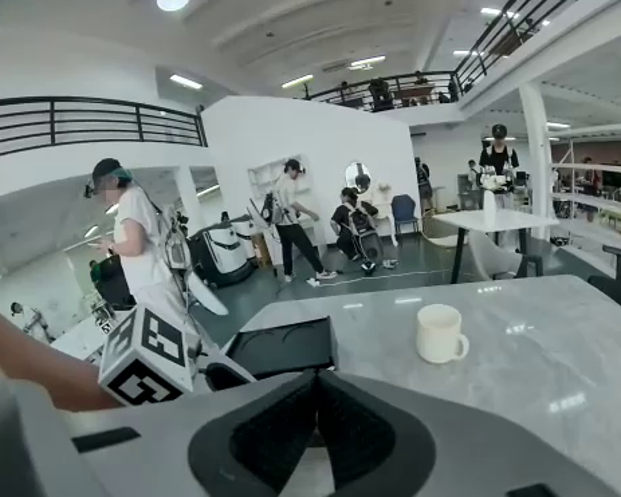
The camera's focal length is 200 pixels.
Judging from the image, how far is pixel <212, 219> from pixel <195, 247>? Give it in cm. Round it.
~172 cm
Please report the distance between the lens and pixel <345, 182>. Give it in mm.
Around 3494 mm.
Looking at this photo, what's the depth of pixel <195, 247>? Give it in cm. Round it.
That's 319 cm.
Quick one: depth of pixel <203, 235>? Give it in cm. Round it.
Its depth is about 315 cm.
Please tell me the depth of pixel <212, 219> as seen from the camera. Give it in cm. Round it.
Its depth is about 471 cm.
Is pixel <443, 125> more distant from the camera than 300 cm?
Yep.
